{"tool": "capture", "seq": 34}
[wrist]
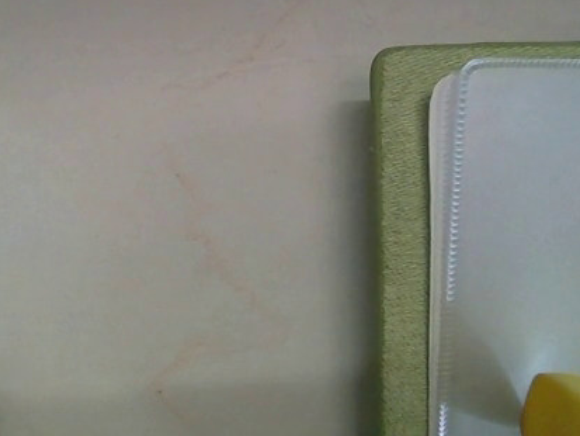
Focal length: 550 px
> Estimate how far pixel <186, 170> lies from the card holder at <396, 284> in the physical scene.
Around 44 millimeters.
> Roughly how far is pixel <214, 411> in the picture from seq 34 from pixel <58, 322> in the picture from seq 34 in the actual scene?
Around 34 millimeters.
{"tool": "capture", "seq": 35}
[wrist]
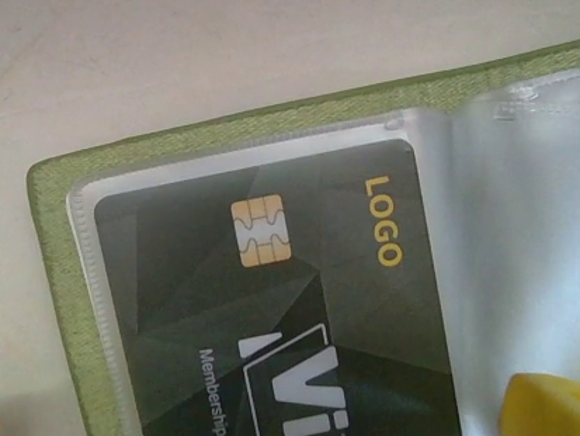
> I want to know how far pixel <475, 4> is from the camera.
Around 104 millimeters.
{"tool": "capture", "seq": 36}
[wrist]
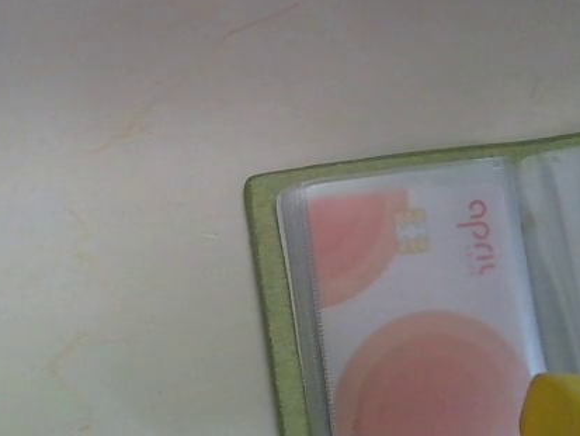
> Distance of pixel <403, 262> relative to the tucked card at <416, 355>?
Around 24 millimeters.
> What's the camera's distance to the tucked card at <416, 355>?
Around 147 millimeters.
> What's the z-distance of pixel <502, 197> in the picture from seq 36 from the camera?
Around 154 millimeters.
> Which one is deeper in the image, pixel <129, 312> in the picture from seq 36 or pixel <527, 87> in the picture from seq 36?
Pixel <527, 87> in the picture from seq 36.
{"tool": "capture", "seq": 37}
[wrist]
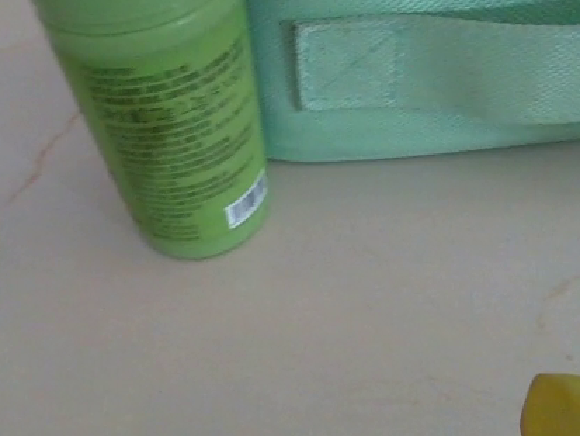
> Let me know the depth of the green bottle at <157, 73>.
Around 122 millimeters.
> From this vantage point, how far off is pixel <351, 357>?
Around 160 millimeters.
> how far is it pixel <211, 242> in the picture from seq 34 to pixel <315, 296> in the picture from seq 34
Around 22 millimeters.
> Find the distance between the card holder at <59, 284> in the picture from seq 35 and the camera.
Around 98 millimeters.
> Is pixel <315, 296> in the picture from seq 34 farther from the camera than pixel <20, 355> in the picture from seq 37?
No.
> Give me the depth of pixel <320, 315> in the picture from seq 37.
Around 168 millimeters.
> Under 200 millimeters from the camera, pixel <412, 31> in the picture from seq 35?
Yes.
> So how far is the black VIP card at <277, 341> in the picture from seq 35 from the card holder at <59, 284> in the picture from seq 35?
Around 41 millimeters.
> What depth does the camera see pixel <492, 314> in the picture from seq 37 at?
Around 165 millimeters.
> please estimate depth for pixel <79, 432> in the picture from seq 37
Around 150 millimeters.
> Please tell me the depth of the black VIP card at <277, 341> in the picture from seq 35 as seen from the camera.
Around 96 millimeters.
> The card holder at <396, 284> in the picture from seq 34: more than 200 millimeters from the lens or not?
No.
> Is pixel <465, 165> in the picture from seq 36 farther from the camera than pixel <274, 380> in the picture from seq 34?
Yes.
